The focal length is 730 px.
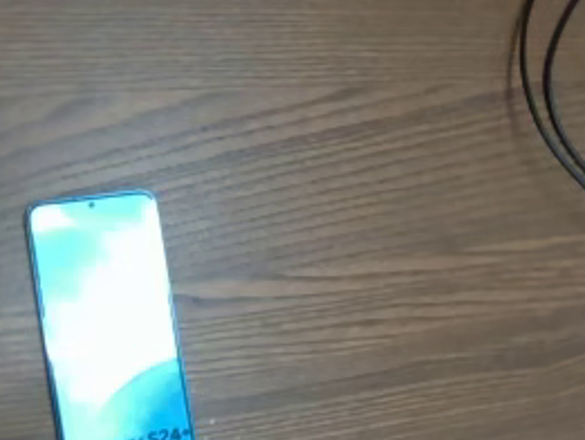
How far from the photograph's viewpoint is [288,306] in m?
0.466

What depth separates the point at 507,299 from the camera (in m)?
0.533

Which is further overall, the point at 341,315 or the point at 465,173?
the point at 465,173

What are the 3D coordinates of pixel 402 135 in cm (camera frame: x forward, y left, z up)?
(52.0, -7.6, 5.9)

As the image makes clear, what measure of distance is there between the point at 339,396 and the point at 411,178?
159mm

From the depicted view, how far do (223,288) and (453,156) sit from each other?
20.0cm

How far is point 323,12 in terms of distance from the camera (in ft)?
1.678

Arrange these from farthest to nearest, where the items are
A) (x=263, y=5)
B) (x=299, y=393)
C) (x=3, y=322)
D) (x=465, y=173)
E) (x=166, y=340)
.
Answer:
(x=465, y=173) > (x=263, y=5) > (x=299, y=393) > (x=166, y=340) > (x=3, y=322)

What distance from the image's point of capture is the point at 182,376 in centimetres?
42.5

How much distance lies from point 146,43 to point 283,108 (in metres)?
0.098

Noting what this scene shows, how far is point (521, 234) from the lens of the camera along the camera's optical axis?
547mm

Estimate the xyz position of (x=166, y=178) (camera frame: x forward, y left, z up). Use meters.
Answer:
(0.448, 0.078, 0.025)

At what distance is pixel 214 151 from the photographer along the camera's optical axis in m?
0.463

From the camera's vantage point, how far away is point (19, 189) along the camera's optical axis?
0.412 metres

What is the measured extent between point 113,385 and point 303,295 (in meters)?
0.134

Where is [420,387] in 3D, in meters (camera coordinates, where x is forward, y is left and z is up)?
(0.494, -0.085, -0.113)

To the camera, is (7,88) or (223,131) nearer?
(7,88)

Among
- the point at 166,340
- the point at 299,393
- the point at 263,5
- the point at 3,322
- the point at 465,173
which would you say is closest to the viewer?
the point at 3,322

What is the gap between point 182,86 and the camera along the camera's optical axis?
1.516ft

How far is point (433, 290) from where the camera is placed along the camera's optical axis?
0.510 meters

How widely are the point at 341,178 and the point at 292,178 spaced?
3.6cm

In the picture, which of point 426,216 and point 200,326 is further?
point 426,216

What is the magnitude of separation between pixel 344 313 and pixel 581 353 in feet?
0.647
